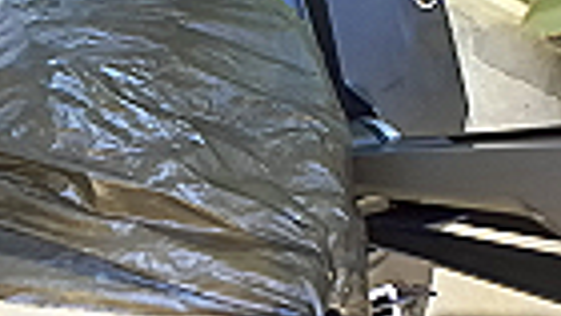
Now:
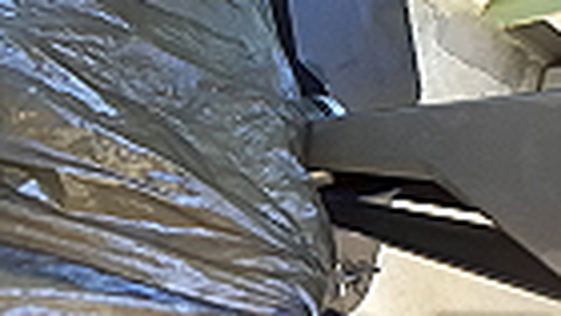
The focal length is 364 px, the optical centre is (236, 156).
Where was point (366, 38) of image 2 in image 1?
[411, 58]
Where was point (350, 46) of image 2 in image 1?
[395, 67]
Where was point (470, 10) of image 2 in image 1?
[510, 21]
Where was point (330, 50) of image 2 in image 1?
[375, 72]
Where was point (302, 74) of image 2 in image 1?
[348, 97]
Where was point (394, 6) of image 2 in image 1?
[437, 25]
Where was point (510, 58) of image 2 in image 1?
[555, 66]
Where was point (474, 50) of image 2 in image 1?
[516, 60]
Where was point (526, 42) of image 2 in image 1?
out of view
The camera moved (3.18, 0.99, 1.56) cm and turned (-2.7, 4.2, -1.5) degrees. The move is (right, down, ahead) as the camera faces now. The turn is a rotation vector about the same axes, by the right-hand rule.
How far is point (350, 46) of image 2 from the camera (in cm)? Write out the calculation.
In image 1: (395, 67)
Lens distortion: small
Without the rotation = (395, 67) rotated by (2.7, -4.2, 1.5) degrees = (368, 55)
Disparity in x = 368 - 350 = 18 px
Pixels from centre = 368 - 236 = 132 px
Depth = (focal length · move right - pixels from centre · move ahead) / disparity = (364 · 3.18 - 132 · 1.56) / 18 = (1157.52 - 205.92) / 18 = 951.6 / 18 = 52.9 cm
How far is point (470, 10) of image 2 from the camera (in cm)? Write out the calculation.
In image 1: (510, 21)
Lens distortion: small
Without the rotation = (510, 21) rotated by (2.7, -4.2, 1.5) degrees = (478, 15)
Disparity in x = 478 - 470 = 8 px, too small to triangulate
Depth ≈ 106.0 cm
